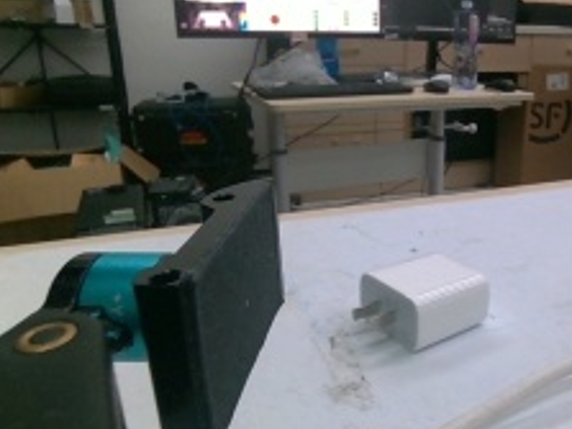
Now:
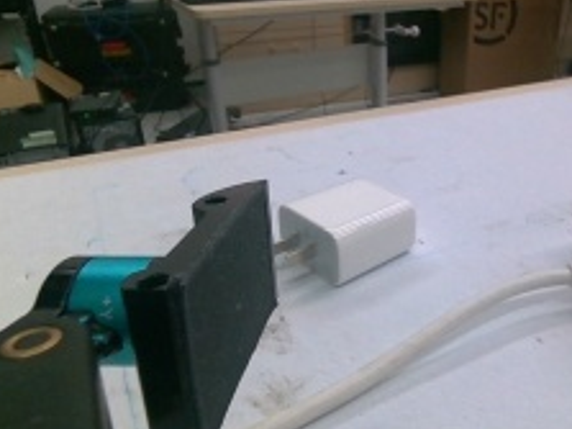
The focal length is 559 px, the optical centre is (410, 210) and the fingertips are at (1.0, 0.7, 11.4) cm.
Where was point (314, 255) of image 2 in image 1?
[393, 321]
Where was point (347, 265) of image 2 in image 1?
[425, 332]
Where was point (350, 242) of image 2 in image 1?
[428, 310]
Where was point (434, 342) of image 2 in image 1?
[511, 408]
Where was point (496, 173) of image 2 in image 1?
[562, 257]
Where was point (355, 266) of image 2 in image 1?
[432, 334]
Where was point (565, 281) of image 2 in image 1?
out of view
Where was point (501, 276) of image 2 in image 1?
out of view
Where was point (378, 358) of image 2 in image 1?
[456, 418]
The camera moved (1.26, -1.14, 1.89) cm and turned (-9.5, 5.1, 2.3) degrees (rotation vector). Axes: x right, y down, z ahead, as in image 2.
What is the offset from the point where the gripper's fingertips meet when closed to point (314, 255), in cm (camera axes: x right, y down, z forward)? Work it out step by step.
Same point in image 1: (393, 321)
Lens distortion: small
Without the rotation = (393, 321) rotated by (9.5, -5.1, -2.3) degrees = (346, 229)
Parallax in x = 346 - 314 = 32 px
Pixels from centre = 346 - 410 = -64 px
Depth = (focal length * move right - pixels from centre * move ahead) / parallax = (559 * 1.26 - (-64) * 1.89) / 32 = (704.34 - (-120.96)) / 32 = 825.3 / 32 = 25.8 cm
Right of the camera = (x - centre x) * depth / focal length = (314 - 410) * 25.8 / 559 = -4.4 cm
Down from the camera = (y - centre y) * depth / focal length = (255 - 210) * 25.8 / 559 = 2.1 cm
From the fingertips = (right, down, depth) - fingertips = (-4.4, 2.1, 25.8) - (1.0, 0.7, 11.4) = (-5.4, 1.4, 14.4) cm
Would the fingertips close on that exact spot? no
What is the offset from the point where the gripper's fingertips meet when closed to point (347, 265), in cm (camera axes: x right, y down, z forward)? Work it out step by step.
Same point in image 1: (425, 332)
Lens distortion: small
Without the rotation = (425, 332) rotated by (9.5, -5.1, -2.3) degrees = (378, 238)
Parallax in x = 378 - 347 = 31 px
Pixels from centre = 378 - 410 = -32 px
Depth = (focal length * move right - pixels from centre * move ahead) / parallax = (559 * 1.26 - (-32) * 1.89) / 31 = (704.34 - (-60.48)) / 31 = 764.82 / 31 = 24.7 cm
Right of the camera = (x - centre x) * depth / focal length = (347 - 410) * 24.7 / 559 = -2.8 cm
Down from the camera = (y - centre y) * depth / focal length = (265 - 210) * 24.7 / 559 = 2.4 cm
From the fingertips = (right, down, depth) - fingertips = (-2.8, 2.4, 24.7) - (1.0, 0.7, 11.4) = (-3.8, 1.7, 13.3) cm
Would the fingertips close on that exact spot? no
